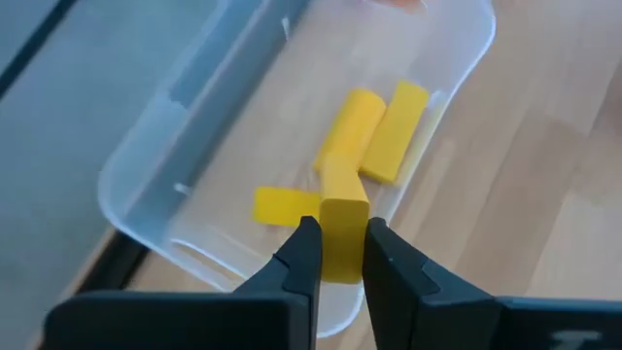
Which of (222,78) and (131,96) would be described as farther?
(131,96)

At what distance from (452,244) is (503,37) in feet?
0.579

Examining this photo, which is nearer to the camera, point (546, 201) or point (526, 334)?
point (526, 334)

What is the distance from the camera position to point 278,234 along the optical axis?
0.753 feet

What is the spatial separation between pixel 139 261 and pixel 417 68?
26.2cm

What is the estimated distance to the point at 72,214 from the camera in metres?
0.249

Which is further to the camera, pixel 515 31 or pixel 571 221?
pixel 515 31

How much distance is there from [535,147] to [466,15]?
0.124m

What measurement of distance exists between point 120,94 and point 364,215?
0.915 feet

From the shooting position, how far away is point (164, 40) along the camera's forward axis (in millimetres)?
294

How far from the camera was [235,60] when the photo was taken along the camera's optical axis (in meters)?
0.230

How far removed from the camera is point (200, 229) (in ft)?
0.770

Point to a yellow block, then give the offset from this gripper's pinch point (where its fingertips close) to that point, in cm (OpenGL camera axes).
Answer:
(342, 219), offset (-0.1, 0.7, 1.3)

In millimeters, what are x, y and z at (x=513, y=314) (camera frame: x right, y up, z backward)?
(22, -15, -35)

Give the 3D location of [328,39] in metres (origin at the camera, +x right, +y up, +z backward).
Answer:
(0.012, 0.117, -0.264)

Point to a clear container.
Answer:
(185,146)

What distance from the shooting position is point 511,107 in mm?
242

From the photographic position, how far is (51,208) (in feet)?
0.829

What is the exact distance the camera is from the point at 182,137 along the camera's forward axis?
221mm
